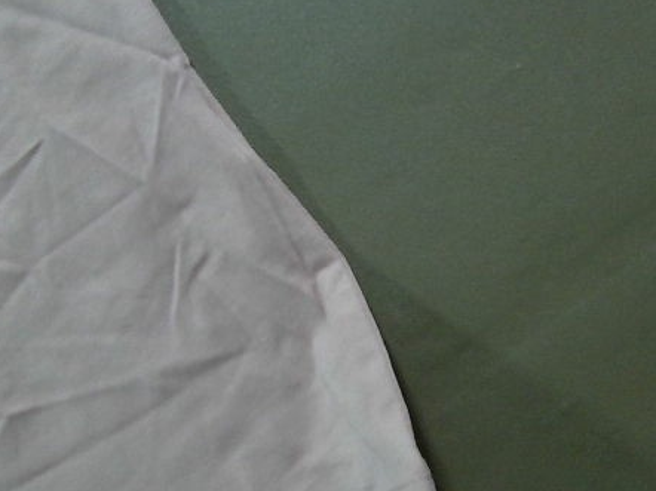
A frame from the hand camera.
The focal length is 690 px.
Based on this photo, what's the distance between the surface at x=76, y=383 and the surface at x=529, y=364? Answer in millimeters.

122 mm

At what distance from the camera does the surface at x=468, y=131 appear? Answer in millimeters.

181 mm

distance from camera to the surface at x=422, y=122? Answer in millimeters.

183 mm

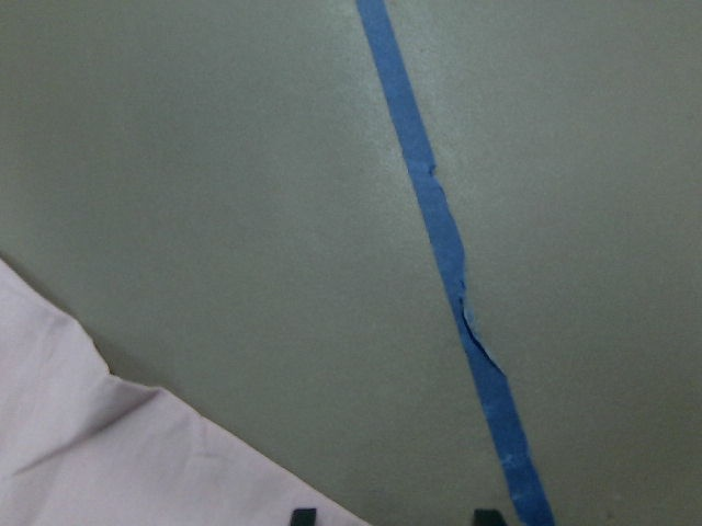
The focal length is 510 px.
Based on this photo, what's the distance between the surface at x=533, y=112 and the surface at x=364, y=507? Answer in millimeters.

144 mm

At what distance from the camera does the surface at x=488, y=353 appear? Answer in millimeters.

162 mm

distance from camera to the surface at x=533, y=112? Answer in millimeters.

177 mm

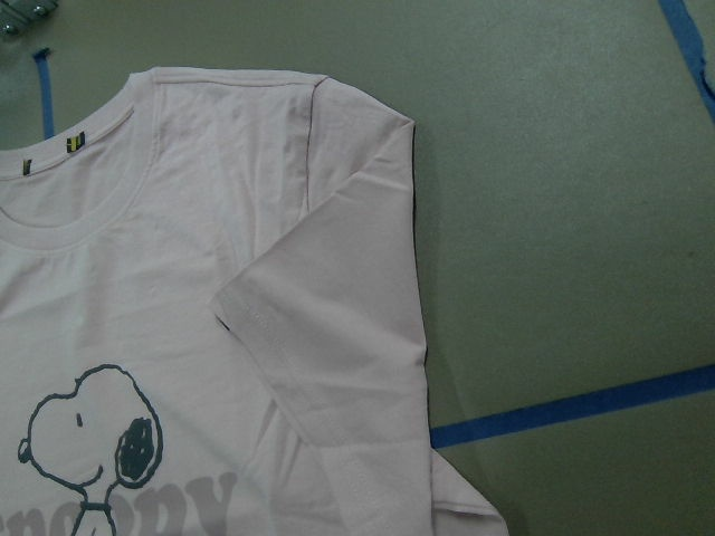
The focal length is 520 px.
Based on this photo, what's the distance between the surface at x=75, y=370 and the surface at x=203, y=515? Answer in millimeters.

132 mm

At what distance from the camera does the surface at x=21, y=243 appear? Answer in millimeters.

376 mm

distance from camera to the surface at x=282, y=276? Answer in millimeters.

290 mm

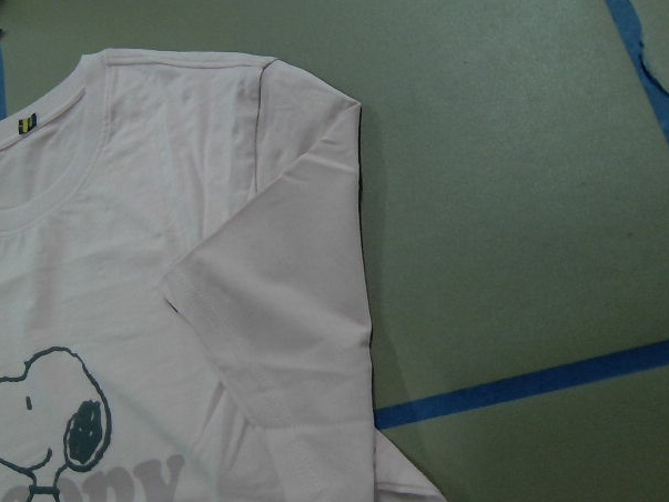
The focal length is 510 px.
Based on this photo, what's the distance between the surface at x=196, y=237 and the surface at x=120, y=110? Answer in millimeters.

112 mm

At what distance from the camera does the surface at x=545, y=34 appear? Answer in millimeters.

254 mm

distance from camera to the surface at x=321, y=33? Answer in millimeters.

299 mm

